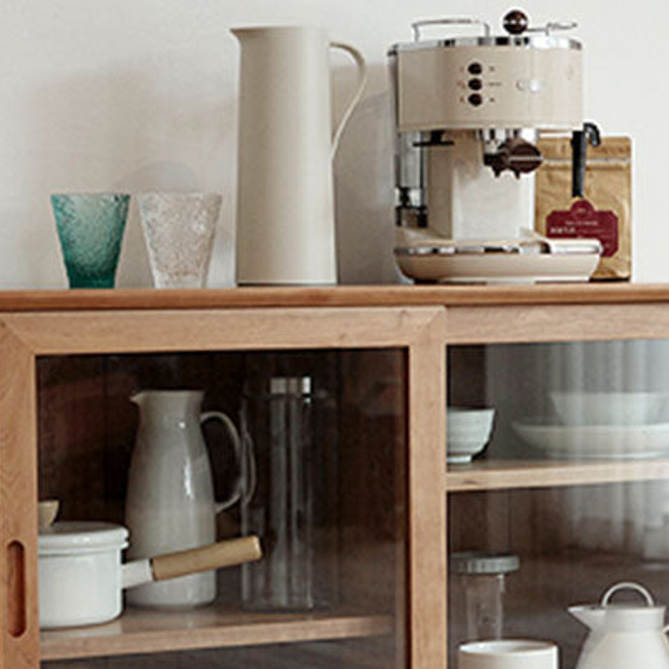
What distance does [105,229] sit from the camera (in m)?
2.42

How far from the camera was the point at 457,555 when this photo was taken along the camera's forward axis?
7.75 feet

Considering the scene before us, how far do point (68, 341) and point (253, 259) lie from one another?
0.41 meters

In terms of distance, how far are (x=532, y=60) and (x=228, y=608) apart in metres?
0.78

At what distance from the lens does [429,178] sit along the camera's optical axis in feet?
8.34

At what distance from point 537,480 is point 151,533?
49cm

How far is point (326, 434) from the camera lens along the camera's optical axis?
228 cm

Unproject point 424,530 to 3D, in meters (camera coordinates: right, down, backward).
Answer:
(0.10, 0.23, -2.33)

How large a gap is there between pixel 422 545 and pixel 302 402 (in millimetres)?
224

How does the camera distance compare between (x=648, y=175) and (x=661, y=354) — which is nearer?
(x=661, y=354)

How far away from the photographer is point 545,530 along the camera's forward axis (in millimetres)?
2443

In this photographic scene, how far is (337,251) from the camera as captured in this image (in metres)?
2.72

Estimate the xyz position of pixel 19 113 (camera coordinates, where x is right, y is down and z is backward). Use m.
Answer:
(-0.40, -0.28, -2.54)

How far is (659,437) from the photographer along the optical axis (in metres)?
2.51

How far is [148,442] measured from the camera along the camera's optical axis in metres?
2.20

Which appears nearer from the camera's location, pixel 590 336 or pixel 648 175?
pixel 590 336

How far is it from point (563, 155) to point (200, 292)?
0.69 meters

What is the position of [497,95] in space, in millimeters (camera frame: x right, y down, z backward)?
(201, -295, -2490)

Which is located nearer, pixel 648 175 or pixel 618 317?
pixel 618 317

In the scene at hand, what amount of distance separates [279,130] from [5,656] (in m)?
0.76

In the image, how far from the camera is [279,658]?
2.29m
